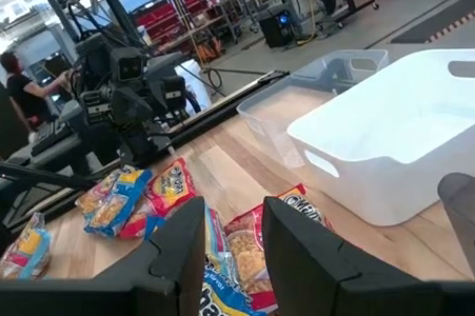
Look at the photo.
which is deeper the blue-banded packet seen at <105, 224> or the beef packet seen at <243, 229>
The blue-banded packet
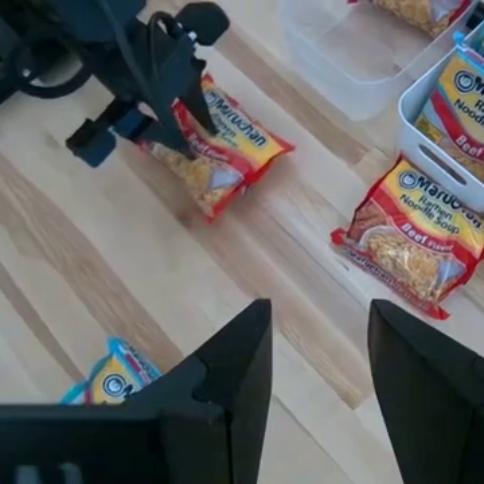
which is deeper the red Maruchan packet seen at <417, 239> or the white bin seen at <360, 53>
The white bin
